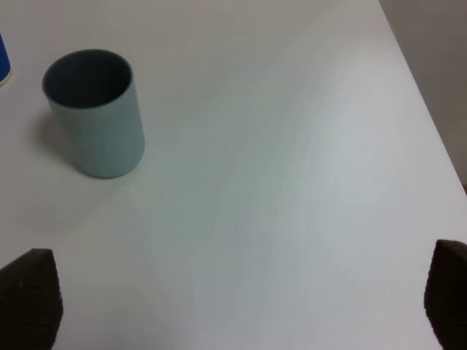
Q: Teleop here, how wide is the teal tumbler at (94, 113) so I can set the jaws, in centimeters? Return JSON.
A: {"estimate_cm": 6.1}
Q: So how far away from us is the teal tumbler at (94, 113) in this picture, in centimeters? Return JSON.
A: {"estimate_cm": 31.1}
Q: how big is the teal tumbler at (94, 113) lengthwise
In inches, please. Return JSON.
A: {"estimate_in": 4.3}
